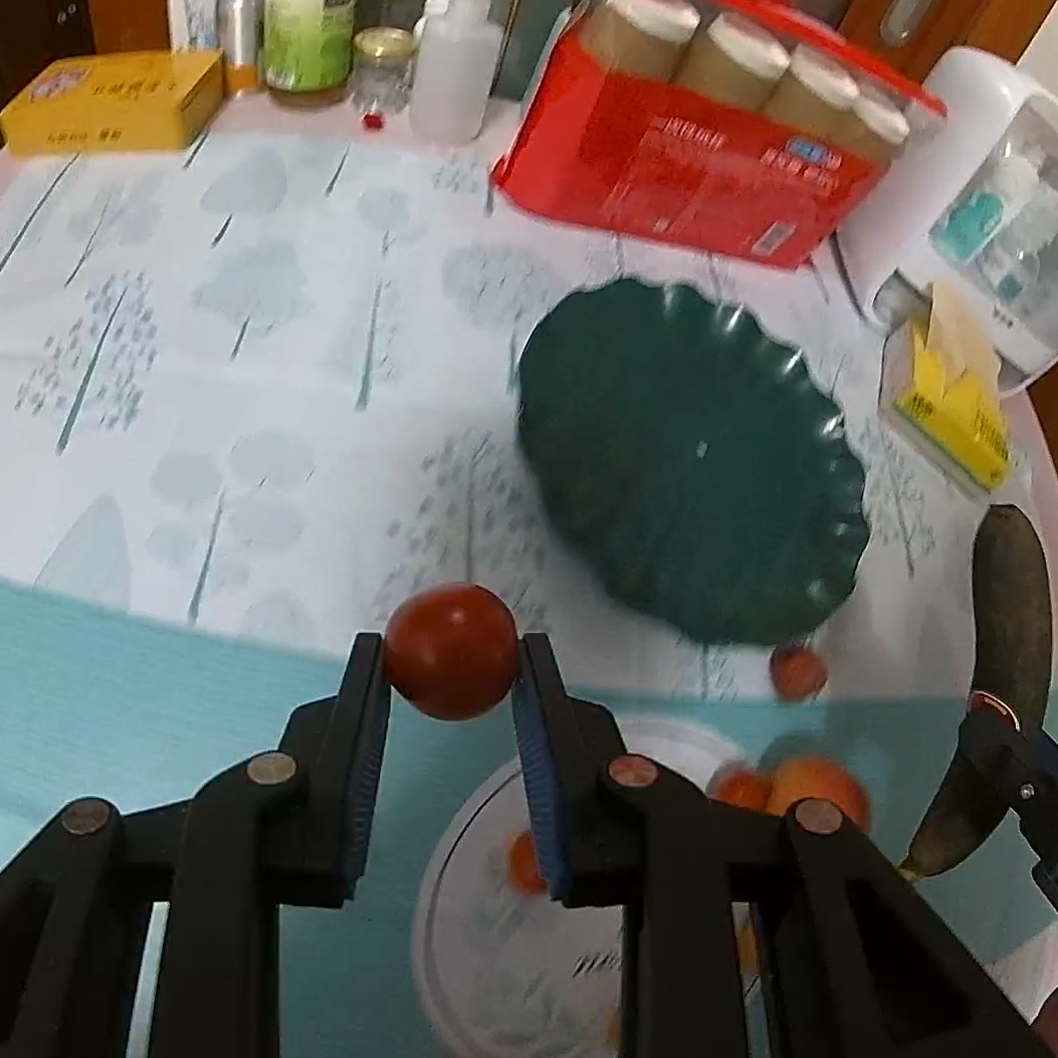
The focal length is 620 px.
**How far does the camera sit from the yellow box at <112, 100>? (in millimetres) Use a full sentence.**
The distance from the camera to the yellow box at <112, 100> is 355 millimetres.

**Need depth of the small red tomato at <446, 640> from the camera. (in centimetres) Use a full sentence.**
The z-distance from the camera to the small red tomato at <446, 640> is 10.9 centimetres.

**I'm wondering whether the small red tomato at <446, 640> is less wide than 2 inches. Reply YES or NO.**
YES.

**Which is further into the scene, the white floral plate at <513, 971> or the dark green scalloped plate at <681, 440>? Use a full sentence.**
In this photo, of the white floral plate at <513, 971> and the dark green scalloped plate at <681, 440>, the more distant one is the dark green scalloped plate.

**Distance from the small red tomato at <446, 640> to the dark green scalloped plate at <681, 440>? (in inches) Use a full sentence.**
The distance of the dark green scalloped plate at <681, 440> from the small red tomato at <446, 640> is about 10.9 inches.

